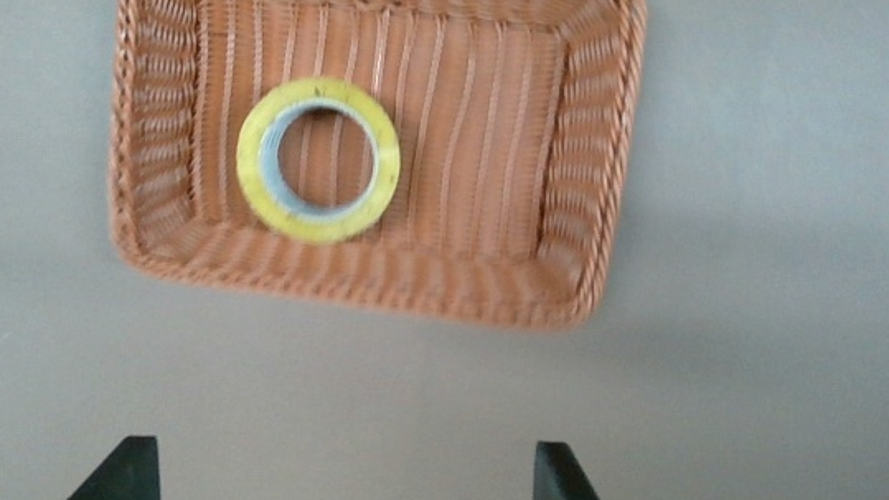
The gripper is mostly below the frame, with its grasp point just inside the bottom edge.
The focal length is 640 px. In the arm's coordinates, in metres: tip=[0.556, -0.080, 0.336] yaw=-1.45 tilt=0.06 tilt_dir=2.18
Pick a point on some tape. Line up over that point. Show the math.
Tape: at (310, 223)
Going straight down, the gripper lands at: (395, 271)
Error right in the picture ≈ -0.058 m
Error up in the picture ≈ 0.038 m
Picture right, in the arm's axes = (cos(yaw), sin(yaw)) = (cos(-1.45), sin(-1.45)) = (0.121, -0.993)
Picture up, in the arm's axes = (-sin(yaw), cos(yaw)) = (0.993, 0.121)
Move = error right · picture right + error up · picture up = -0.058 · (0.121, -0.993) + 0.038 · (0.993, 0.121) = (0.031, 0.062) m
Target = tip + move = (0.556, -0.080) + (0.031, 0.062) = (0.587, -0.018) m
Length of the move = √(0.031² + 0.062²) = 0.069 m
Lined up already (within 0.02 m)? 0.069 ≥ 0.02, so no
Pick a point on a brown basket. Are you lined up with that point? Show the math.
Brown basket: at (498, 53)
Going straight down, the gripper lands at: (395, 271)
Error right in the picture ≈ 0.078 m
Error up in the picture ≈ 0.157 m
Picture right, in the arm's axes = (cos(yaw), sin(yaw)) = (cos(-1.45), sin(-1.45)) = (0.121, -0.993)
Picture up, in the arm's axes = (-sin(yaw), cos(yaw)) = (0.993, 0.121)
Move = error right · picture right + error up · picture up = 0.078 · (0.121, -0.993) + 0.157 · (0.993, 0.121) = (0.165, -0.058) m
Target = tip + move = (0.556, -0.080) + (0.165, -0.058) = (0.721, -0.138) m
Length of the move = √(0.165² + (-0.058)²) = 0.175 m
Lined up (within 0.02 m)? 0.175 ≥ 0.02, so no
